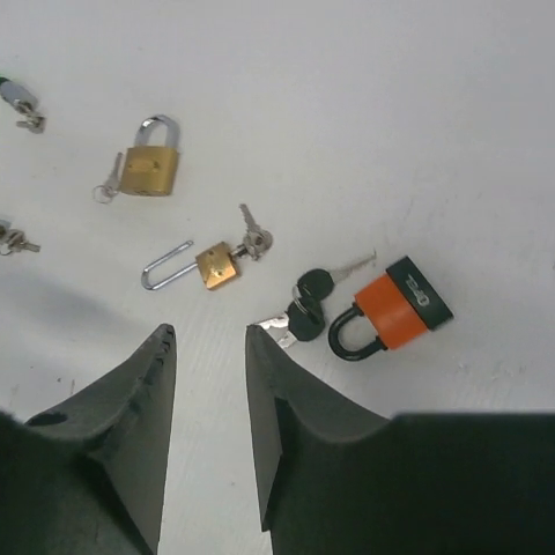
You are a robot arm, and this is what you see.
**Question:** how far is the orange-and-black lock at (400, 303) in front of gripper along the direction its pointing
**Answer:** about 8.0 centimetres

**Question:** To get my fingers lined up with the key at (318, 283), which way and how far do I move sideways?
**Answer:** 7.2 centimetres right

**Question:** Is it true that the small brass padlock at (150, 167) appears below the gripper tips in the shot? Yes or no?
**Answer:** no

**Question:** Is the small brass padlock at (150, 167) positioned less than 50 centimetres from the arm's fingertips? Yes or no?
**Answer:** yes

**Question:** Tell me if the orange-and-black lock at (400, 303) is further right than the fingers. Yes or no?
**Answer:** yes

